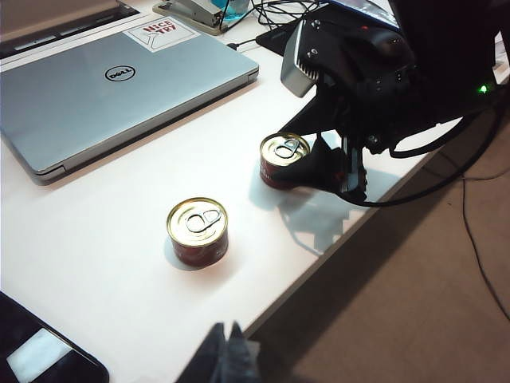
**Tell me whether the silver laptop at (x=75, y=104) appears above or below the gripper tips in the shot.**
above

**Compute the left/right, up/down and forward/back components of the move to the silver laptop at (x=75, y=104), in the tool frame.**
left by 22.6 cm / down by 4.3 cm / forward by 38.1 cm

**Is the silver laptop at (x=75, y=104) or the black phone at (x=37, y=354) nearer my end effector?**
the black phone

